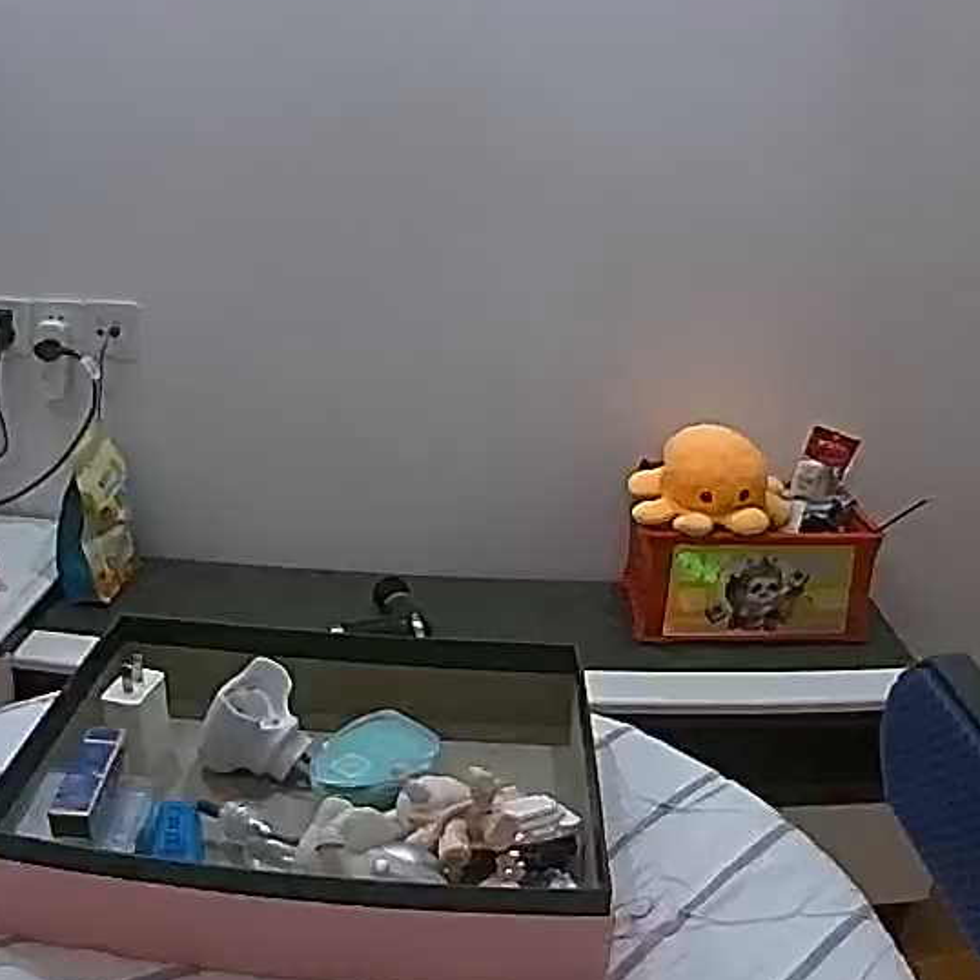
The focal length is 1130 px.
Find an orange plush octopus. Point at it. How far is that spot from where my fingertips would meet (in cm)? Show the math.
Where the fingertips would meet: pixel (413, 655), depth ≈ 12.9 cm
Orange plush octopus: pixel (716, 481), depth ≈ 140.5 cm
Ahead = object depth - fingertip depth = 140.5 - 12.9 = 127.6 cm
Right of the fingertips ≈ 40.2 cm
Down from the fingertips ≈ 13.9 cm
Straight-line distance = √(ahead² + right² + down²) = √(127.6² + 40.2² + 13.9²) = 134.5 cm
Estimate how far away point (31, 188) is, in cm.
159.8
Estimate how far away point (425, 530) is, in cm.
165.0
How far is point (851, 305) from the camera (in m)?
1.55
